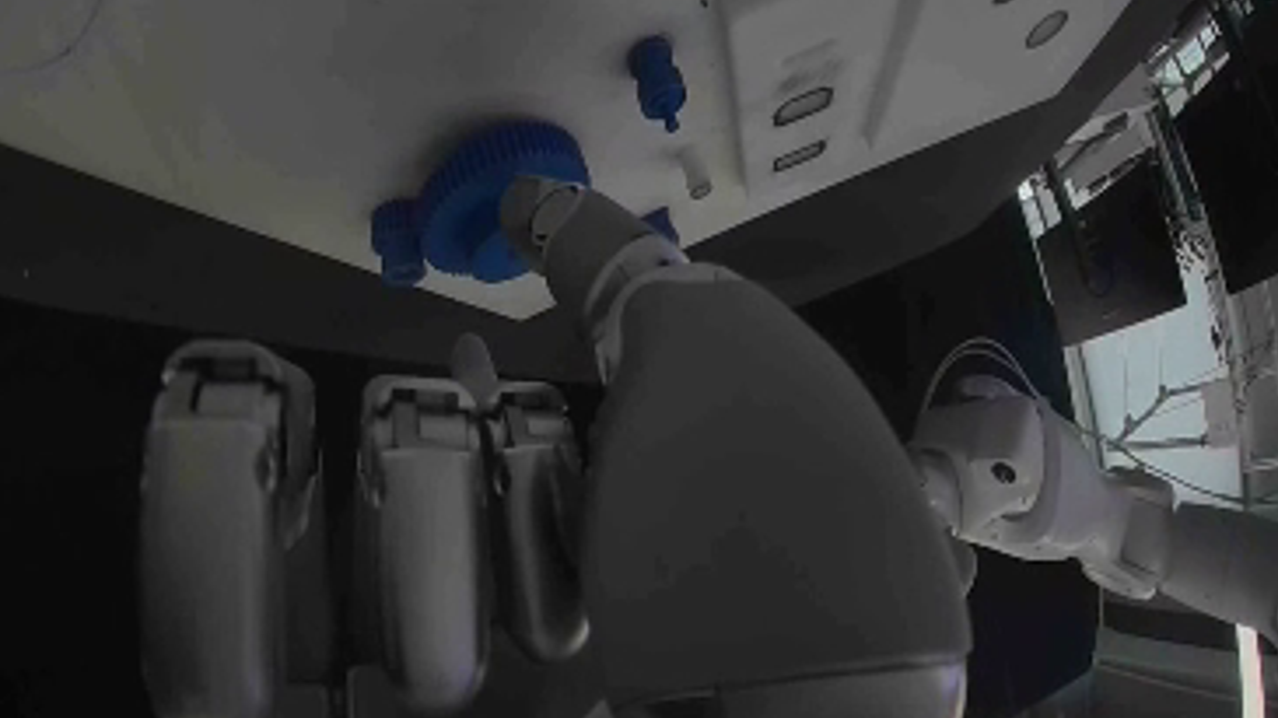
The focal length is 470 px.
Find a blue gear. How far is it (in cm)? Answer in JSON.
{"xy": [460, 232], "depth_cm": 15.5}
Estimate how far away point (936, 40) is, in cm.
13.3
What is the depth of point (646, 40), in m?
0.123
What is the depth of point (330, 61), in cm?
9.7
